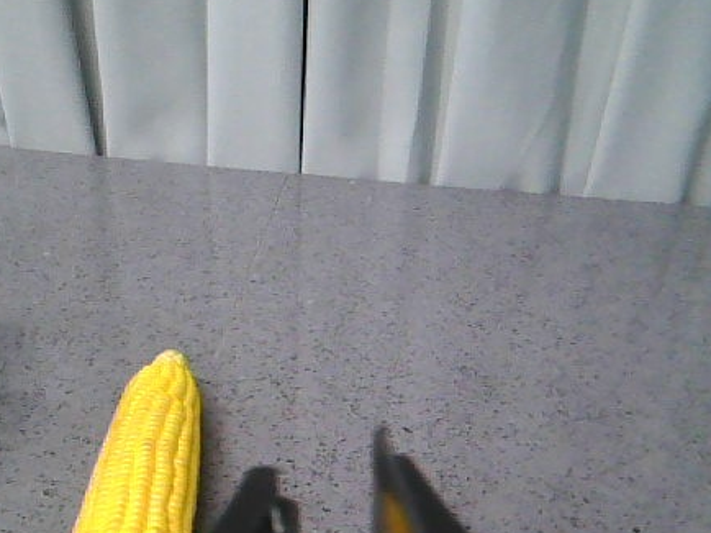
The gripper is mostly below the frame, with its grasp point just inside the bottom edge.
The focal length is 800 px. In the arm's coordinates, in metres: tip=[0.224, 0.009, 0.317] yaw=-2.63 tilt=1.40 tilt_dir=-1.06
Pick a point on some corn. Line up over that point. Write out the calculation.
Corn: pixel (138, 492)
Where the gripper would land: below the image
Gap right in the image ≈ -0.078 m
Gap up in the image ≈ 0.171 m
Image right, in the arm's axes = (cos(yaw), sin(yaw)) = (cos(-2.63), sin(-2.63)) = (-0.872, -0.490)
Image up, in the arm's axes = (-sin(yaw), cos(yaw)) = (0.490, -0.872)
Move = gap right * image right + gap up * image up = -0.078 * (-0.872, -0.490) + 0.171 * (0.490, -0.872) = (0.152, -0.111) m
New position = tip + move = (0.224, 0.009) + (0.152, -0.111) = (0.376, -0.102) m
Distance to move = sqrt(0.152^2 + (-0.111)^2) = 0.188 m
Lined up already (within 0.02 m)? 0.188 >= 0.02, so no
